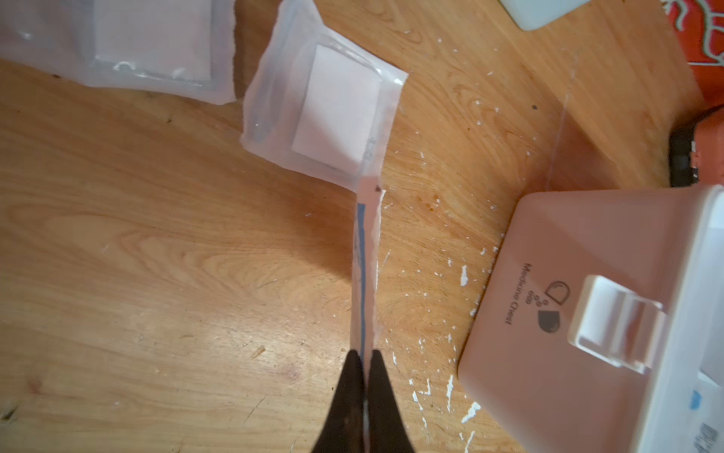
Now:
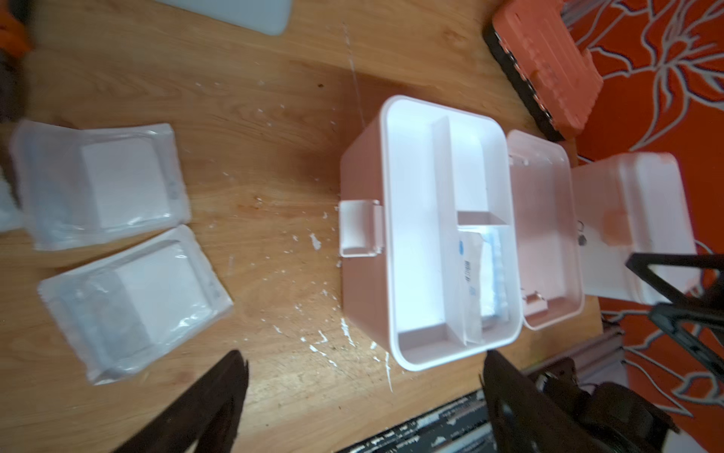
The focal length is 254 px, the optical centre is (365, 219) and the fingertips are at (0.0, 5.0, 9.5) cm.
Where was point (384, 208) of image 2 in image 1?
[670, 320]
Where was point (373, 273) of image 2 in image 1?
[602, 386]
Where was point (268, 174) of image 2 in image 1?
[456, 177]
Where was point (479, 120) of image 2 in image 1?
out of view
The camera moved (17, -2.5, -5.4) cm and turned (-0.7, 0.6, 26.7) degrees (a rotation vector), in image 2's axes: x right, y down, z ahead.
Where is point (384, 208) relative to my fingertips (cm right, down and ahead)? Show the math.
Match in image 1: (670, 320)
Lens distortion: small
With the camera's turn undone = (670, 320) rotated by (0.7, -0.6, -26.7) degrees = (675, 170)
Shift in x = 675 - 384 = 291 px
Pixels from centre = 675 - 365 = 310 px
Depth = (focal length · move right - pixels from centre · move ahead) / shift = (254 · 17 - 310 · (-5.4)) / 291 = (4318 - (-1674)) / 291 = 5992 / 291 = 20.6 cm
Right of the camera = (x - centre x) · depth / focal length = (384 - 365) · 20.6 / 254 = 1.5 cm
Down from the camera = (y - centre y) · depth / focal length = (208 - 219) · 20.6 / 254 = -0.9 cm
From the fingertips = (right, down, depth) - fingertips = (1.5, -0.9, 20.6) - (0.0, 5.0, 9.5) = (1.5, -5.9, 11.1) cm
Between the fingers? no
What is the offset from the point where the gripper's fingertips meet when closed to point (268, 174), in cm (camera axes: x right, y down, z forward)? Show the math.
Match in image 1: (456, 177)
Lens distortion: small
With the camera's turn undone = (456, 177) rotated by (0.7, -0.6, -26.7) degrees = (424, 138)
Shift in x = 424 - 268 = 156 px
Pixels from centre = 424 - 365 = 59 px
Depth = (focal length · move right - pixels from centre · move ahead) / shift = (254 · 17 - 59 · (-5.4)) / 156 = (4318 - (-318.6)) / 156 = 4636.6 / 156 = 29.7 cm
Right of the camera ≈ -11.4 cm
Down from the camera ≈ -4.9 cm
From the fingertips = (right, down, depth) - fingertips = (-11.4, -4.9, 29.7) - (0.0, 5.0, 9.5) = (-11.4, -9.9, 20.2) cm
Between the fingers? no
